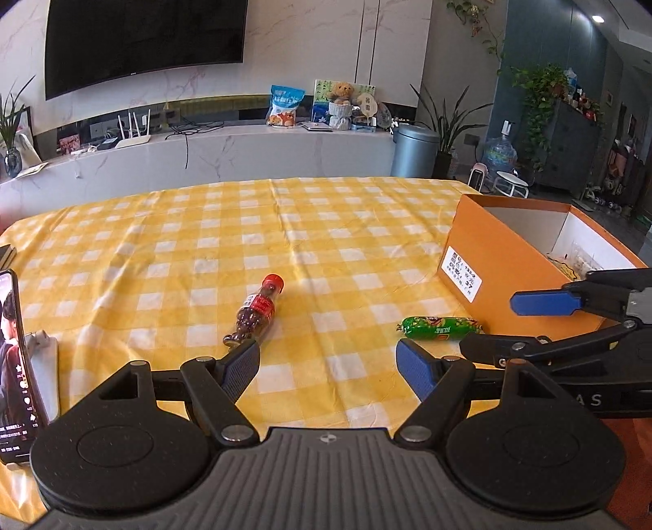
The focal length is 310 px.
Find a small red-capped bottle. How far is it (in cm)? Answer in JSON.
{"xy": [256, 312], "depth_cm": 25.8}
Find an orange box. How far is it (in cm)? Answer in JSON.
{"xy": [499, 244], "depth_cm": 26.5}
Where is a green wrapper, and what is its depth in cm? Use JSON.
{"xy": [422, 328], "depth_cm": 27.2}
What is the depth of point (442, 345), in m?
0.28
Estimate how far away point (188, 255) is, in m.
0.36
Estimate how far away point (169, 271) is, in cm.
32.9
